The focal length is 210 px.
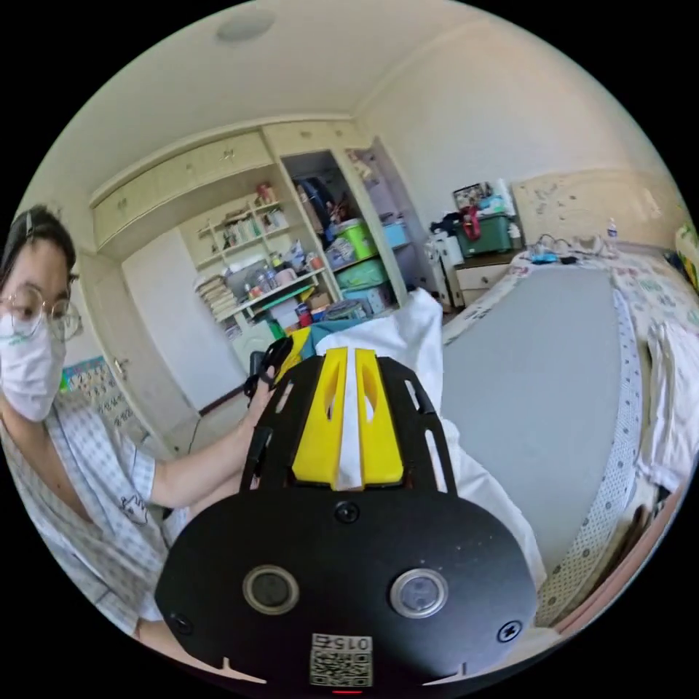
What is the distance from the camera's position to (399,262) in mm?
3419

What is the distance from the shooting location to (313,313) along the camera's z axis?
2.762 meters

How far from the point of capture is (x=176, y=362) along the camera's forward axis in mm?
2543

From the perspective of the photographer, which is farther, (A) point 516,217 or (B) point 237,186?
(B) point 237,186

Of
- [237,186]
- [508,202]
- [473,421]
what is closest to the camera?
[473,421]

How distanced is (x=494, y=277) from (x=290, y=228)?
283.3cm

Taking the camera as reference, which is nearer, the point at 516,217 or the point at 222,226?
the point at 516,217

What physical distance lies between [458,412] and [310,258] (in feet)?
9.005

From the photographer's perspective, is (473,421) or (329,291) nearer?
(473,421)

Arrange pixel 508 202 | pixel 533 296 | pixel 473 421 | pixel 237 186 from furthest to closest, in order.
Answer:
pixel 237 186, pixel 508 202, pixel 533 296, pixel 473 421

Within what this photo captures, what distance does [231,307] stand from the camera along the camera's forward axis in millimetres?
2243

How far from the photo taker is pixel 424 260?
3.072 metres

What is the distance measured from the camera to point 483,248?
1.854 metres

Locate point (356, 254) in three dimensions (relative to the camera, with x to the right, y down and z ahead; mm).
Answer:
(64, -1463, 2784)

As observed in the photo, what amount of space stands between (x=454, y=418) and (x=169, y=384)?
3764 mm

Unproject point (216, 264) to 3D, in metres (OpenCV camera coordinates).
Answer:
(-2.018, -1.360, 2.532)

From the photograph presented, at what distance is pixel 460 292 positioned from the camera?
7.361ft

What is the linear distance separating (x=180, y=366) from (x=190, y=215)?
2346 mm

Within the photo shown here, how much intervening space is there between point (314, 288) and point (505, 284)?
2.412m

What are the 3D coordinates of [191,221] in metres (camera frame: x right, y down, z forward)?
(-2.484, -2.070, 2.211)

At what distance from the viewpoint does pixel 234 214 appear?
236.7cm

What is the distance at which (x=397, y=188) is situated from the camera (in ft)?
8.570

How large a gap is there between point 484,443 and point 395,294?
120.59 inches
